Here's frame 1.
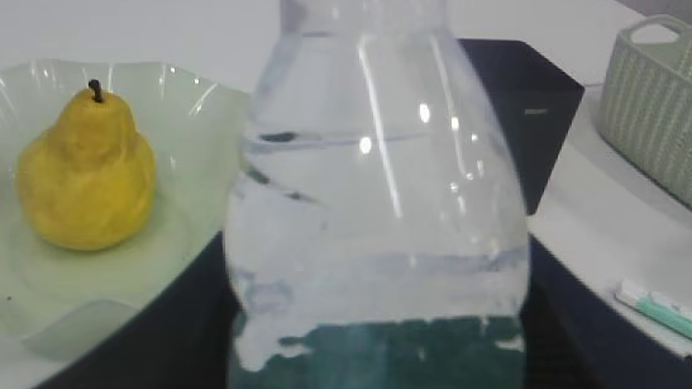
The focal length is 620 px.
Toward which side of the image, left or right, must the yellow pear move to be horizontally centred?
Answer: right
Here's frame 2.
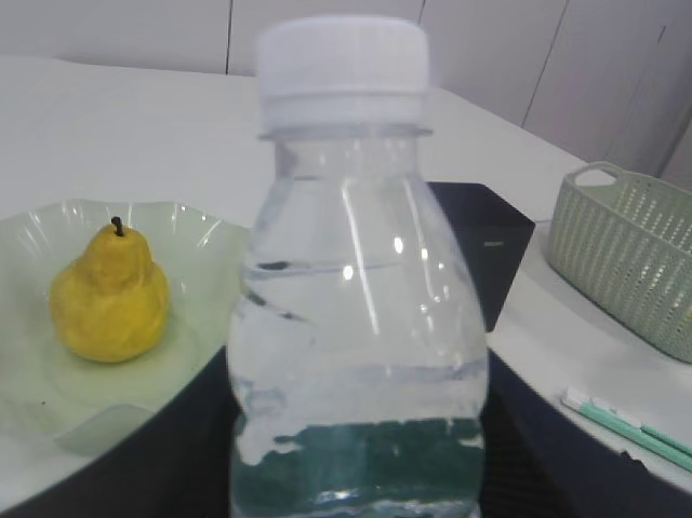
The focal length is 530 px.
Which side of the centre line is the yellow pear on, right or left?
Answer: left
